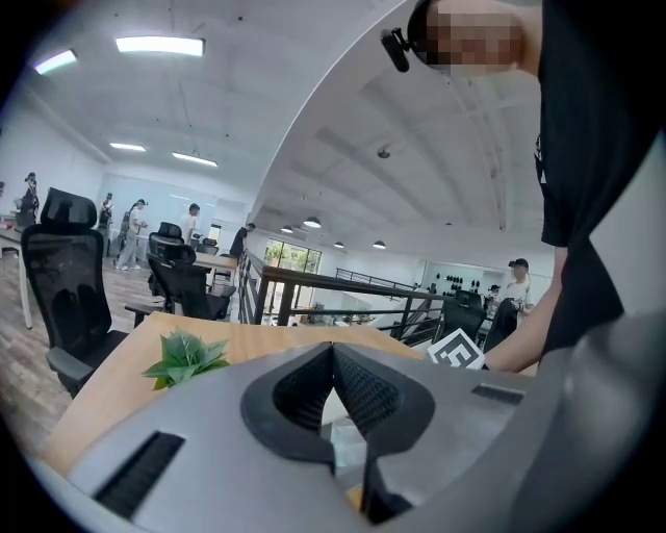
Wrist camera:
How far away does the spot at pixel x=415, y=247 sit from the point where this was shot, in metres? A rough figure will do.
The spot at pixel x=415, y=247 sits about 6.11 m away.
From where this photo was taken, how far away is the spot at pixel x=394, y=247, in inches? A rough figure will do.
It's 260 in away.
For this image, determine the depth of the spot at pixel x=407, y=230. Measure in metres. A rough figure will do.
Close to 6.38 m.
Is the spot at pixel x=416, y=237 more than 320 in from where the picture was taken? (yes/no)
no
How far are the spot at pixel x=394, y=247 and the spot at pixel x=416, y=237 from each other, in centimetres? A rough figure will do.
Best guess: 101 cm.
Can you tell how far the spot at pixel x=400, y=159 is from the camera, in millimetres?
Close to 2958 mm.
